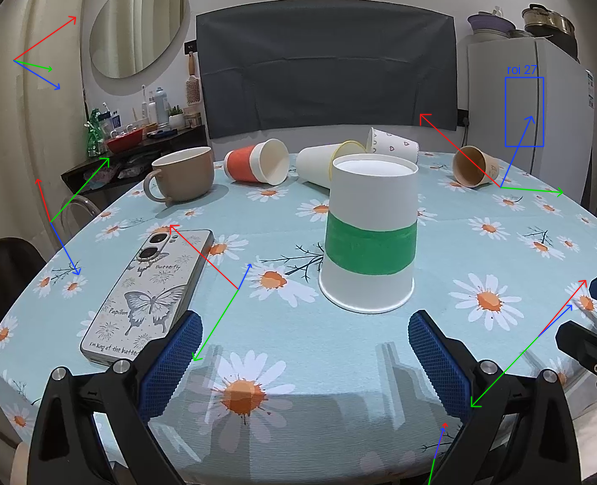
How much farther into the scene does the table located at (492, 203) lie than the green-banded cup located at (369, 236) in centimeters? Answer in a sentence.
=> The depth of the table located at (492, 203) exceeds that of the green-banded cup located at (369, 236) by 16.2 cm.
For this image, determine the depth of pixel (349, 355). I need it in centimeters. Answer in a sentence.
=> From the viewpoint of this photo, pixel (349, 355) is 13.9 cm away.
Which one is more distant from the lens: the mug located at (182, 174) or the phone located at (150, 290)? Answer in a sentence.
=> Comparing how far the mug located at (182, 174) and the phone located at (150, 290) are from the camera, the farther is the mug.
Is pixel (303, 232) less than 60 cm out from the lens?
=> Yep.
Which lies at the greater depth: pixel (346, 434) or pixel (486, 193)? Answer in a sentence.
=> Given pixel (346, 434) and pixel (486, 193), the farther one from the lens is pixel (486, 193).
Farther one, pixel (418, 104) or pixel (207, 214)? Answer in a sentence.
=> Between pixel (418, 104) and pixel (207, 214), the greater distance from the camera belongs to pixel (418, 104).
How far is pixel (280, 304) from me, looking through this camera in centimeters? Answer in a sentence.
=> From where the picture was taken, pixel (280, 304) is about 18.0 cm away.
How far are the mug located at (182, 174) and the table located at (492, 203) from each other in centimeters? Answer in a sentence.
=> The real-world distance between the mug located at (182, 174) and the table located at (492, 203) is approximately 46.5 cm.
